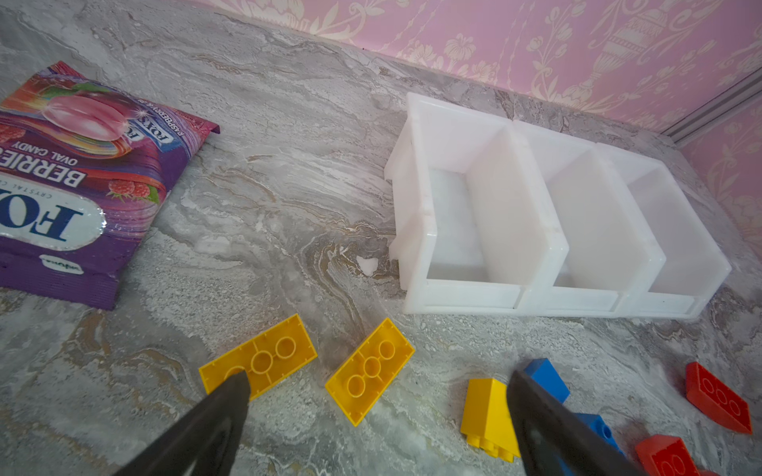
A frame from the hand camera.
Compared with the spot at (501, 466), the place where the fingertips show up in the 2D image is higher.
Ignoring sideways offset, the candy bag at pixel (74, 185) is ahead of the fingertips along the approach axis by 11.4 centimeters.
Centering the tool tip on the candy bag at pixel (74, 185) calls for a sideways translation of 20.1 centimeters left.
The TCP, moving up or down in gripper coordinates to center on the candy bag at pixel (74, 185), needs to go 3.4 centimeters up.
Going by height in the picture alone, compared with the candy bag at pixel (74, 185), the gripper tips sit lower.
